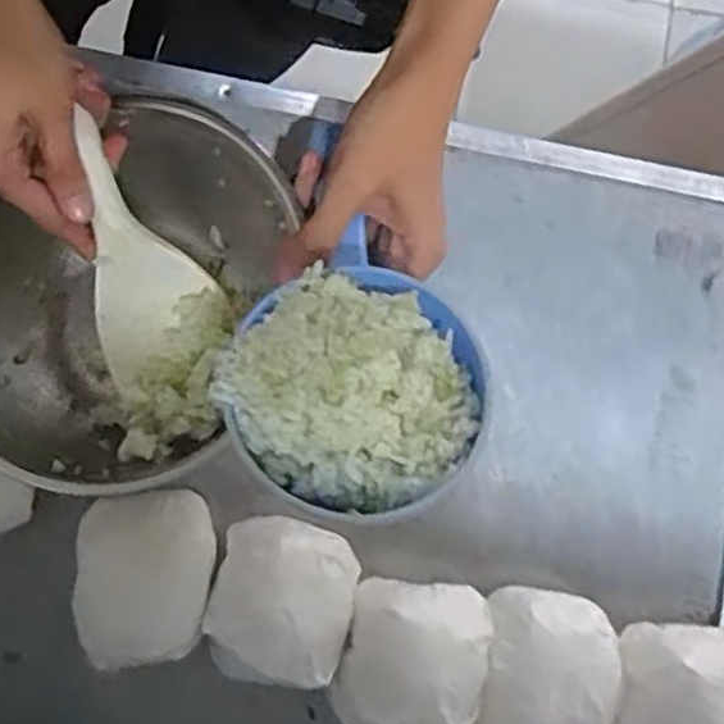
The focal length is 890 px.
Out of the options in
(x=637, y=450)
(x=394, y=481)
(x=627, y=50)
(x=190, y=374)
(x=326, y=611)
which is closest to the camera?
(x=394, y=481)

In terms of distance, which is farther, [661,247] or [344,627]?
[661,247]

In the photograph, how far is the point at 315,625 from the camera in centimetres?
47.0

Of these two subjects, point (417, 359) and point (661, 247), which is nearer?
point (417, 359)

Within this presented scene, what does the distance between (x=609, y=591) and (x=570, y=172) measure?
23.0 centimetres

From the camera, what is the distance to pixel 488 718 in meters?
0.49

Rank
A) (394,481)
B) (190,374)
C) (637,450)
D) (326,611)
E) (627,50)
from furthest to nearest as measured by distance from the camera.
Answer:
(627,50) > (637,450) > (326,611) > (190,374) > (394,481)

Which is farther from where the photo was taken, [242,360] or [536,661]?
[536,661]

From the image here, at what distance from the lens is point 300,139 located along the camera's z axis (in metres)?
0.50

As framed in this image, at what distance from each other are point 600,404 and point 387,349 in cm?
23.5

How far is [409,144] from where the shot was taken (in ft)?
1.33

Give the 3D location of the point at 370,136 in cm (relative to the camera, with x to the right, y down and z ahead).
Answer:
(0.4, -10.3, 39.8)

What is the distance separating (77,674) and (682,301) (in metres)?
0.40

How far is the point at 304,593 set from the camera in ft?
1.52

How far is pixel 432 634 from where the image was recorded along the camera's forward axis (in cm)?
47.6

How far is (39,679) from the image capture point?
51.7 centimetres

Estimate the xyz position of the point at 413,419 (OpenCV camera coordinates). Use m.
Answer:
(0.016, 0.018, 0.339)

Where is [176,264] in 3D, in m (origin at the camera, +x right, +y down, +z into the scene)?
(-0.092, -0.048, 0.429)

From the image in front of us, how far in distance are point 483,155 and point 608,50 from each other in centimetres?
108.2

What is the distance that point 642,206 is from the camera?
543 mm

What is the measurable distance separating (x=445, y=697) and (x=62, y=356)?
0.25 m

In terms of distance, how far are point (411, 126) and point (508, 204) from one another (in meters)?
0.14

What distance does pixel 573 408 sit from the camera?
542 mm
